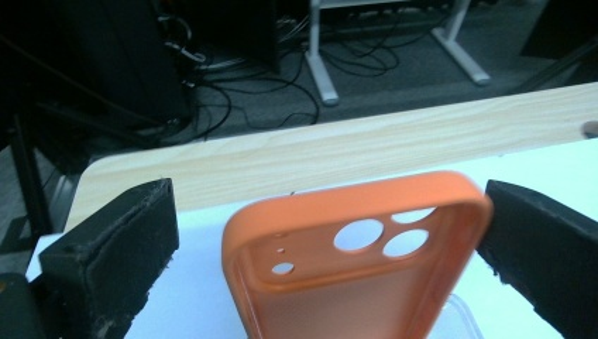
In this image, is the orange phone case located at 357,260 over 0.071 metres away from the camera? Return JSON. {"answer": true}
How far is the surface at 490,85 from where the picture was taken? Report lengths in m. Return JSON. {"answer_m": 1.456}
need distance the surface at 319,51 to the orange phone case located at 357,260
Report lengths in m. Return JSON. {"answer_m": 1.700}
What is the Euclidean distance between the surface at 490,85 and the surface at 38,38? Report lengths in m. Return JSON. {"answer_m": 1.790}
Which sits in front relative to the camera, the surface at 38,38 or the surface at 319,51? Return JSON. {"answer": "surface at 38,38"}
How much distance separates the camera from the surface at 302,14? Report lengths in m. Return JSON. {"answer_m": 1.796}
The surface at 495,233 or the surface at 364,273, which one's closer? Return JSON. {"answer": "surface at 495,233"}
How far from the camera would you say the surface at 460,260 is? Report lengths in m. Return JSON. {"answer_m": 0.093}
